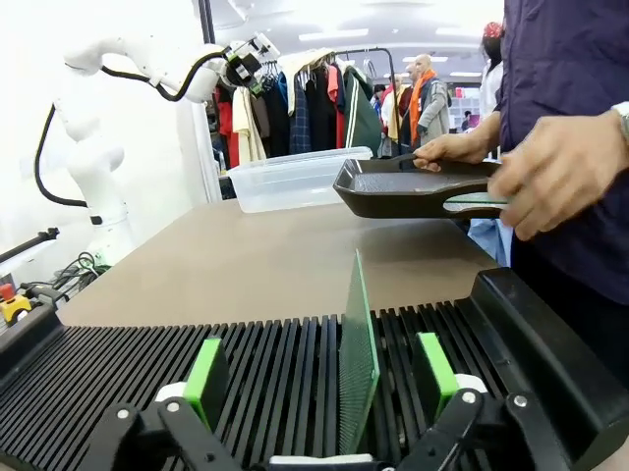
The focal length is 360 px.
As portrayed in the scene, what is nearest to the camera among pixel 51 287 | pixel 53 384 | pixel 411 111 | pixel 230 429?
pixel 230 429

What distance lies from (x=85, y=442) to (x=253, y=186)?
0.649 meters

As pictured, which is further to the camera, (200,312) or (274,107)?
(274,107)

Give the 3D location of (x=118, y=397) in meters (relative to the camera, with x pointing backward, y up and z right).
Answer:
(-0.211, -0.111, -0.141)

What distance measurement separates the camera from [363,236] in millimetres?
527

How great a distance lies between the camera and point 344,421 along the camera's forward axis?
6.44 inches

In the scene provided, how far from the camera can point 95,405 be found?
0.201m

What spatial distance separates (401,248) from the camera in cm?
45.5

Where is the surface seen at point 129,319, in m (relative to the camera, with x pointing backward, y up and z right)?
(-0.346, -0.083, -0.203)

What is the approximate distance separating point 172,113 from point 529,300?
1.999m

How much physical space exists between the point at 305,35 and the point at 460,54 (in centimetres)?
328.6

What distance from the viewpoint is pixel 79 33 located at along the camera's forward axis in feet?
2.285

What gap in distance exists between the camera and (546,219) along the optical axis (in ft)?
0.870

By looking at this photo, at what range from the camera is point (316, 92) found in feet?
6.053

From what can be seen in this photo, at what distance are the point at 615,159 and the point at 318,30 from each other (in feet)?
17.411

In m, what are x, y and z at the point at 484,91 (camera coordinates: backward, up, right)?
(-2.159, 1.076, 1.195)

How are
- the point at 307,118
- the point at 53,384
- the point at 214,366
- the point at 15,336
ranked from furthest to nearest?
the point at 307,118 > the point at 15,336 > the point at 53,384 > the point at 214,366

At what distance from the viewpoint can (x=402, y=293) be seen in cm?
33.3

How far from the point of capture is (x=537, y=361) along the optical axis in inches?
6.75

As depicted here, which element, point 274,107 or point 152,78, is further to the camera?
point 274,107

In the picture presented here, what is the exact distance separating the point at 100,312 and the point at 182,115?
1.797 m

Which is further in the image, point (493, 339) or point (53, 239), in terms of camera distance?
point (53, 239)

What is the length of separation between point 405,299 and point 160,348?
22.3 centimetres
